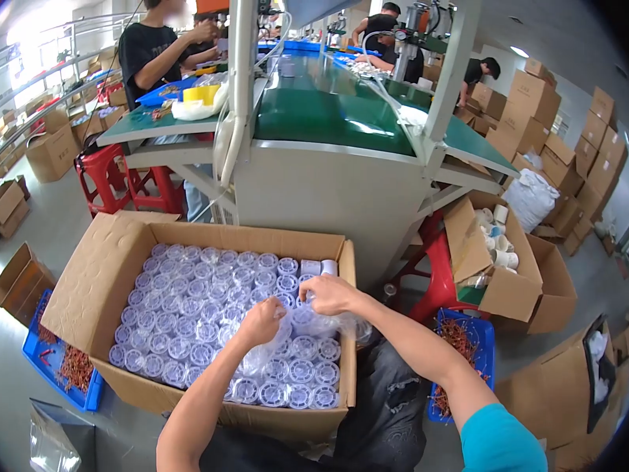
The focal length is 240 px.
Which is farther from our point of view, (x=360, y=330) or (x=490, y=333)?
(x=490, y=333)

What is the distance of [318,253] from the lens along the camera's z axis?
0.680 m

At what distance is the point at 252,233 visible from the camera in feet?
2.058

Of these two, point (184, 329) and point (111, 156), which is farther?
point (111, 156)

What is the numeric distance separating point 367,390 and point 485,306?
31.1cm

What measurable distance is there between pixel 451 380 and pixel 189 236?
2.301 ft

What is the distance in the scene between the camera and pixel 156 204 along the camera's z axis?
108.7 centimetres

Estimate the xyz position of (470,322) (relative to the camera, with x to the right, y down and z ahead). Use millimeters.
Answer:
(502, 270, 615)

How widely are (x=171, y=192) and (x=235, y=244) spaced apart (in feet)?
2.370

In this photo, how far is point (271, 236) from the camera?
2.086ft

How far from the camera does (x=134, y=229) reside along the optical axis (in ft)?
1.759

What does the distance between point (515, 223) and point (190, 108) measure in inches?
37.94

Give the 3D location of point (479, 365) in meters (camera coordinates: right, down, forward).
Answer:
(0.516, 0.390, 0.532)

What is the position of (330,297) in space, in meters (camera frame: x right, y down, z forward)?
(0.029, 0.111, 0.428)

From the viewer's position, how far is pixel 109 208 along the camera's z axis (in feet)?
3.158

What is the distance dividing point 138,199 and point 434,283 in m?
1.468

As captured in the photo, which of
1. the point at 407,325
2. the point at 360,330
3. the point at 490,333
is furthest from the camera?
the point at 490,333

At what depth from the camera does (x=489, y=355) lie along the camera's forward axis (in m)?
0.548

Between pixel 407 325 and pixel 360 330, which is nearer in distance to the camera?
pixel 407 325

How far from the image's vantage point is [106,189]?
92.6 centimetres

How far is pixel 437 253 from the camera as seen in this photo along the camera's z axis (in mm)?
704

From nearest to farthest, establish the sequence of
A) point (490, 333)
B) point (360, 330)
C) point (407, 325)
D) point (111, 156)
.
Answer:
1. point (407, 325)
2. point (360, 330)
3. point (490, 333)
4. point (111, 156)

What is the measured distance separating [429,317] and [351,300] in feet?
1.293
